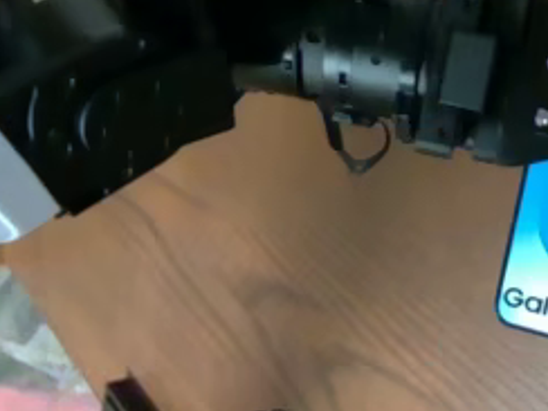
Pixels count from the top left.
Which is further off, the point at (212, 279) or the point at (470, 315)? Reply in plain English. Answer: Between the point at (212, 279) and the point at (470, 315), the one lying at greater depth is the point at (212, 279).
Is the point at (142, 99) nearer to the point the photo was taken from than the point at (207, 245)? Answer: yes
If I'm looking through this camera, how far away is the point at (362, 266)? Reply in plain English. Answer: In this image, the depth of the point at (362, 266) is roughly 43.2 centimetres.
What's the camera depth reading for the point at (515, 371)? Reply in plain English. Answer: From the viewpoint of this photo, the point at (515, 371) is 34.3 centimetres away.
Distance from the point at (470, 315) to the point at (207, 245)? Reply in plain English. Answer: The real-world distance between the point at (207, 245) and the point at (470, 315) is approximately 26.1 centimetres.
